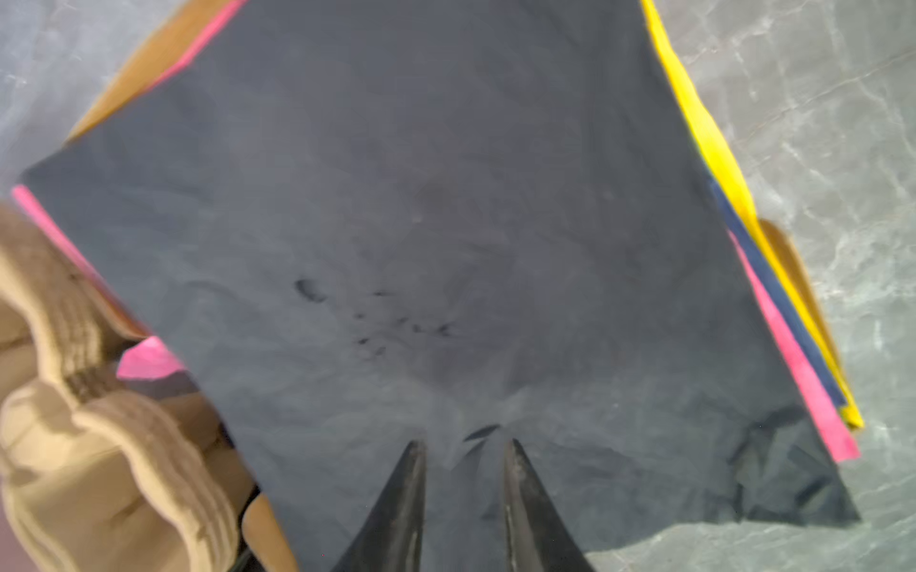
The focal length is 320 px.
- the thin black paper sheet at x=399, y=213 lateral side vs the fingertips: left
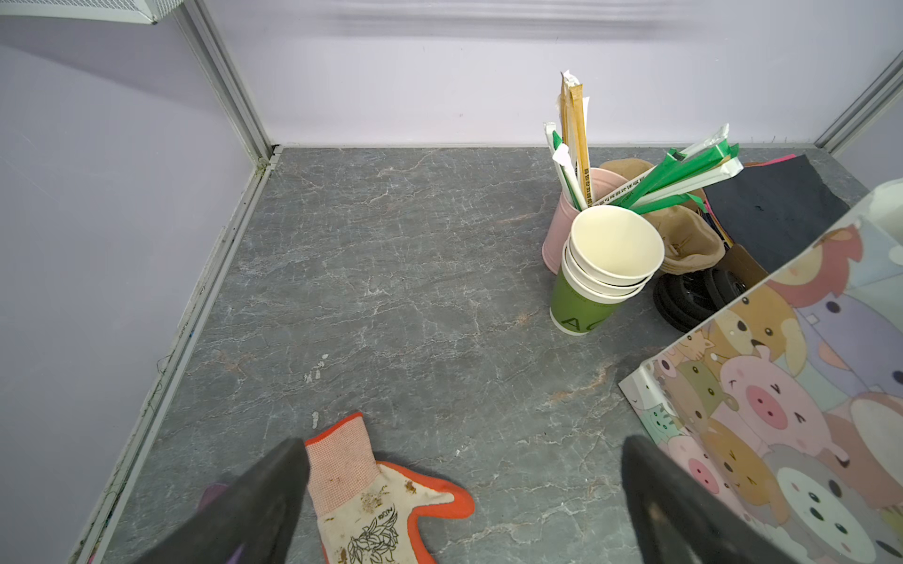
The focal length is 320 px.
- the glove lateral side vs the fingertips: left
